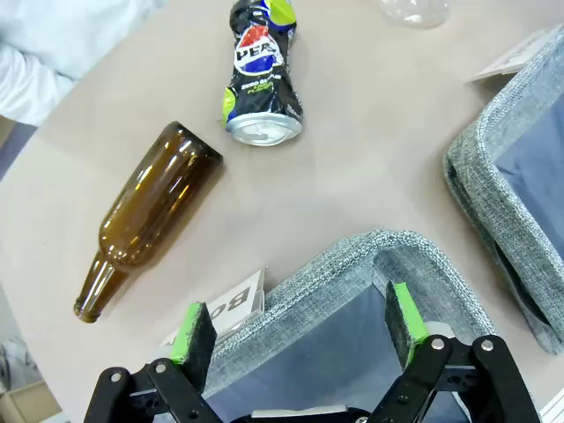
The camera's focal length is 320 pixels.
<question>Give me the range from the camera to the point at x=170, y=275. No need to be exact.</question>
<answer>26 centimetres</answer>
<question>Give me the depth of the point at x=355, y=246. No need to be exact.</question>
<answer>18 centimetres</answer>
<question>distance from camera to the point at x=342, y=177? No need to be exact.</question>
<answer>25 centimetres</answer>
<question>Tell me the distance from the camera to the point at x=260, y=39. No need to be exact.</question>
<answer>22 centimetres</answer>
